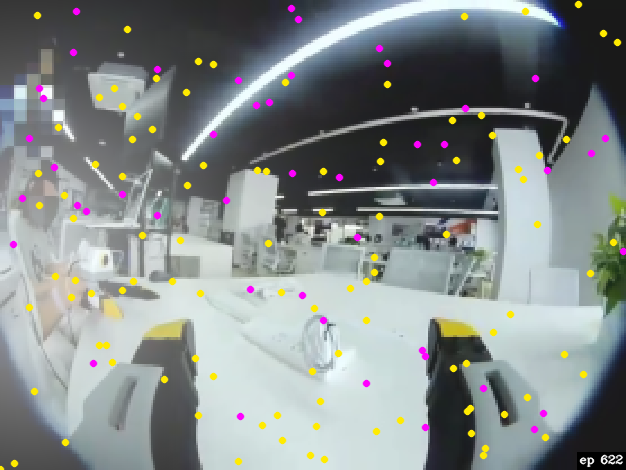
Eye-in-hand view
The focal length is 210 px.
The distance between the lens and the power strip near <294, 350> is 11.7 inches.
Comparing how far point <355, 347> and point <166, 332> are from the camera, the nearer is point <166, 332>.
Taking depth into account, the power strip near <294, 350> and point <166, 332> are 10.4 inches apart.
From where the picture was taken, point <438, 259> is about 40.7 inches away.
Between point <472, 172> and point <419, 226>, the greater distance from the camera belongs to point <419, 226>.
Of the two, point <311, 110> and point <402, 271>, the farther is point <311, 110>.
